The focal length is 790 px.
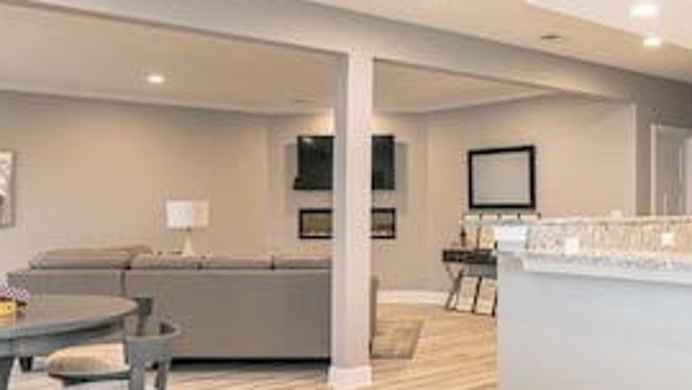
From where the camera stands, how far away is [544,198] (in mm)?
8699

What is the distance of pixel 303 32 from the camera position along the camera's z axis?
5.11 metres

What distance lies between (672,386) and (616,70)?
493cm

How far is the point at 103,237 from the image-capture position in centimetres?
897

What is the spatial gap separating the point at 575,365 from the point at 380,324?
4462mm

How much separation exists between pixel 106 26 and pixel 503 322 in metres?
3.69

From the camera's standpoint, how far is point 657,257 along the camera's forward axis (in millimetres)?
3177

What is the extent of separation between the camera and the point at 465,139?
9644mm

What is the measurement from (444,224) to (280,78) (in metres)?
3.01

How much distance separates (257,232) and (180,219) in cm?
283

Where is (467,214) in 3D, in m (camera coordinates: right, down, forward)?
(1.51, 0.24, 9.54)

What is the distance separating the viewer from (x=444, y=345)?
690 cm

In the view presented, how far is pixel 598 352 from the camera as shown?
3439mm

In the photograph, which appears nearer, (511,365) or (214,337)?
(511,365)

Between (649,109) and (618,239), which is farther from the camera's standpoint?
(649,109)

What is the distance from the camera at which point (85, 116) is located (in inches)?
352

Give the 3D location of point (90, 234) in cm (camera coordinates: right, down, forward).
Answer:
(-270, 43, 890)

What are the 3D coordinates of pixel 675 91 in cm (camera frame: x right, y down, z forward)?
(355, -112, 813)

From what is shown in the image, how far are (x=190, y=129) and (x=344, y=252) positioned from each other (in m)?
4.77

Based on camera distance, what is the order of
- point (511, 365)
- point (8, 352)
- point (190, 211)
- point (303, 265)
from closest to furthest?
point (8, 352), point (511, 365), point (303, 265), point (190, 211)

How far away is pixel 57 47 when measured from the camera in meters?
6.67

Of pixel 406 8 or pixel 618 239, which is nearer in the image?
pixel 618 239

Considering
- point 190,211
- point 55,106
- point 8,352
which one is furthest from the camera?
point 55,106
